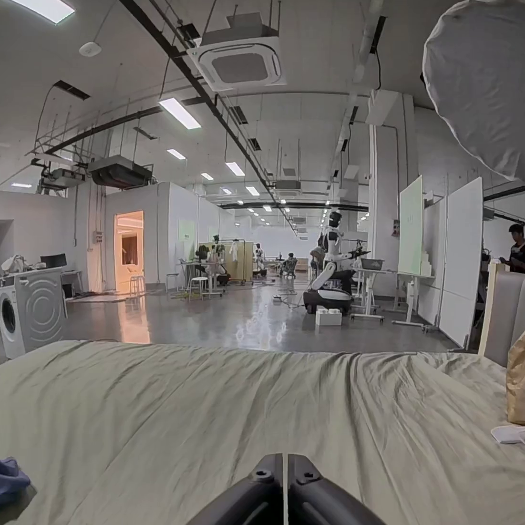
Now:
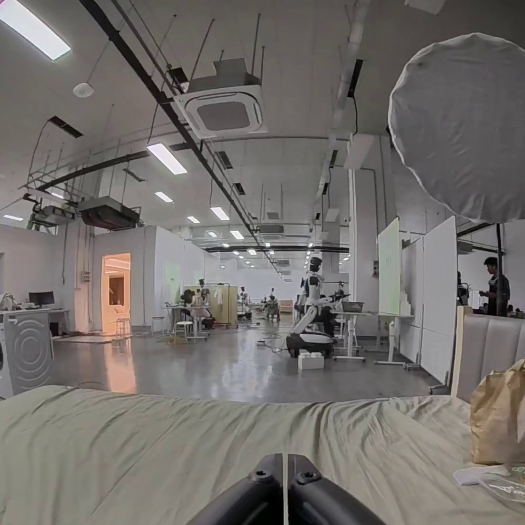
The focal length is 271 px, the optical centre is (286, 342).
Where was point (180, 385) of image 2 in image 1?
[195, 339]
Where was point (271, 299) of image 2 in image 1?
[289, 256]
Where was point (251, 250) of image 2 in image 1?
[266, 207]
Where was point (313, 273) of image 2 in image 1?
[333, 228]
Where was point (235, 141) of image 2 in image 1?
[251, 96]
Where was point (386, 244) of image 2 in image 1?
[408, 203]
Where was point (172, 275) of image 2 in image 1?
[186, 232]
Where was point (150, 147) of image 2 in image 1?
[162, 102]
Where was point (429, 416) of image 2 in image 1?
[459, 372]
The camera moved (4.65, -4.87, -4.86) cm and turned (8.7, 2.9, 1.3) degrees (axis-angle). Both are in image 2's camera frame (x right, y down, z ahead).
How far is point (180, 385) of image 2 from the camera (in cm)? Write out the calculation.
Match in image 1: (195, 339)
Lens distortion: too large to triangulate
Depth by eye ≈ 288.0 cm
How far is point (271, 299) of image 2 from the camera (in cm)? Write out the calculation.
Match in image 1: (289, 256)
Lens distortion: small
With the camera's turn undone = (289, 256) rotated by (-8.7, -2.9, -1.3) degrees = (274, 300)
Parallax in x = 274 - 271 = 3 px, too small to triangulate
Depth by eye ≈ 693.7 cm
